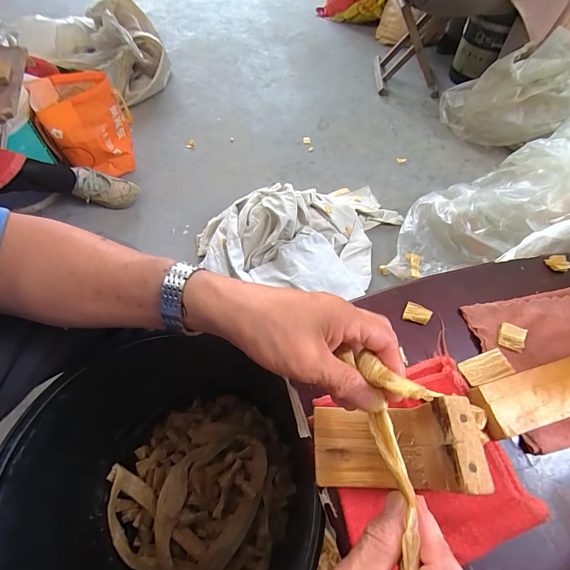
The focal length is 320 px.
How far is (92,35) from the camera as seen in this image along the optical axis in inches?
47.74

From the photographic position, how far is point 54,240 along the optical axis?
0.834ft

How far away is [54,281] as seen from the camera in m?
0.25

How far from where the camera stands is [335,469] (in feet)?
0.88

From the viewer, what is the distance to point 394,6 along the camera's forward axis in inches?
67.30

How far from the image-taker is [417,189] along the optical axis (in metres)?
1.10

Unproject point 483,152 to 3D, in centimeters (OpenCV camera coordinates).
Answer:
(75.5, -50.5, 122.1)

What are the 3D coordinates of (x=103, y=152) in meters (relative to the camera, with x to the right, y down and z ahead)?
(-0.559, -0.411, 0.989)

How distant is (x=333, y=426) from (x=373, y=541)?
0.10 m

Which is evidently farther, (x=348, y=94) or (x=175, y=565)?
(x=348, y=94)

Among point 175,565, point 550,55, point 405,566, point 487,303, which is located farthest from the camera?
point 550,55

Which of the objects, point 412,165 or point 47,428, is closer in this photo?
point 47,428

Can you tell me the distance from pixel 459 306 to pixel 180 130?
1.18m

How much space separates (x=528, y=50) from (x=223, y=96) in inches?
44.49

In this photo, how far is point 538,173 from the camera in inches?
32.69

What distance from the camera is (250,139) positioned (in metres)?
1.19

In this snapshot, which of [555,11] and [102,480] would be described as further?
[555,11]

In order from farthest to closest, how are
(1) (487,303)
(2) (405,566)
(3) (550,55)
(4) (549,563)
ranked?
(3) (550,55) > (1) (487,303) > (4) (549,563) > (2) (405,566)

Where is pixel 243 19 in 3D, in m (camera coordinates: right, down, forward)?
(-0.204, -1.295, 1.549)

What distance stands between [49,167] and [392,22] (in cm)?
192.0

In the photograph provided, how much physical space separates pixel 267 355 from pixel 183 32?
179.1 cm

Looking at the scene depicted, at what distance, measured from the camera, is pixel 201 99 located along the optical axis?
1272 mm
